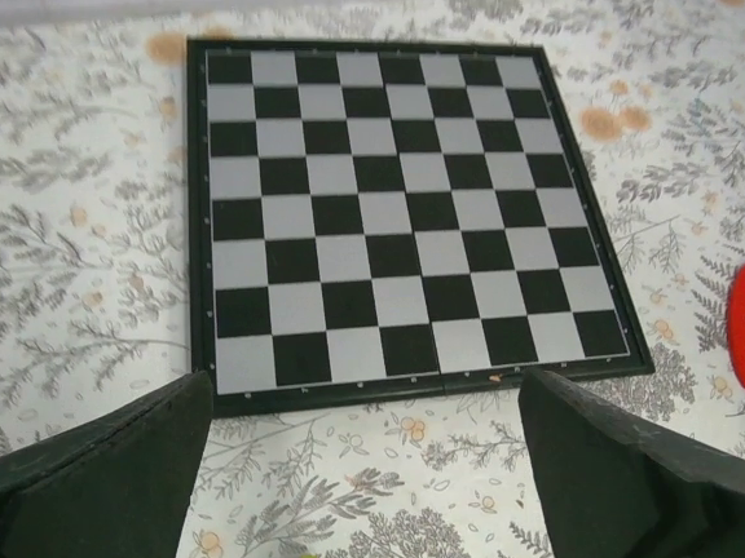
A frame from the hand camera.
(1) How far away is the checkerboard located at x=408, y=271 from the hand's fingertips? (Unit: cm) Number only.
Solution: 25.1
